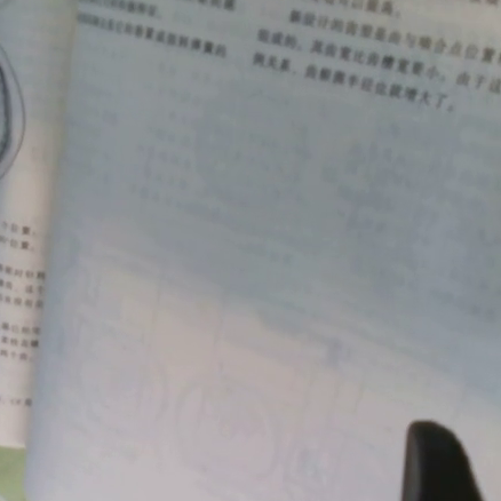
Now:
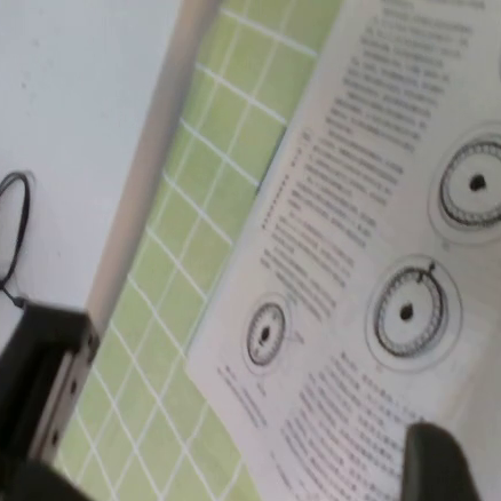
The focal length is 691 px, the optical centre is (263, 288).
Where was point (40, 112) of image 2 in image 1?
out of view
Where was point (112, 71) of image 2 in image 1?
out of view
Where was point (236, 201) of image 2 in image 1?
out of view
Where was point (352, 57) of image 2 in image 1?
out of view
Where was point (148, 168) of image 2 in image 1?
out of view
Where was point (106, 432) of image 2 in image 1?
out of view
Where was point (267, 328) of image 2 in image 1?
out of view
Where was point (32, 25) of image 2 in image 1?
out of view
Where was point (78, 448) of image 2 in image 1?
out of view
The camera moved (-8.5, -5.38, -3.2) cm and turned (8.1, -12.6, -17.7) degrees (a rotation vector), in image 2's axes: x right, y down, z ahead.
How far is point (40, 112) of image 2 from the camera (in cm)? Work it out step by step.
In image 1: out of view, so can't triangulate
Depth ≈ 77.5 cm
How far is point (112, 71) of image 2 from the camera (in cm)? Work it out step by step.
In image 1: out of view, so can't triangulate
Depth ≈ 64.2 cm
